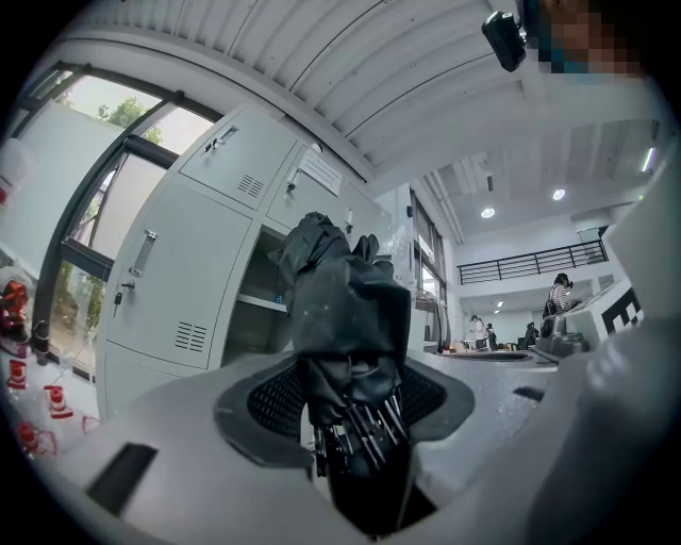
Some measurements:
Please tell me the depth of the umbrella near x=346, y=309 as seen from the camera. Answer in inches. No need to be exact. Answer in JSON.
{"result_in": 4}
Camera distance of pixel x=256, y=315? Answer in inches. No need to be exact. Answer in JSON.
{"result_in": 29}
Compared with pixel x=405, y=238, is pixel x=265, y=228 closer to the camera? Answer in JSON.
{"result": true}
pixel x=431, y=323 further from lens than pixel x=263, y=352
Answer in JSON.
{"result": true}
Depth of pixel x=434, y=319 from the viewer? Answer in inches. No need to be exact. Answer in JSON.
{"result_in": 78}
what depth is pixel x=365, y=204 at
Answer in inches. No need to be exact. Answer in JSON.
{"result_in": 33}
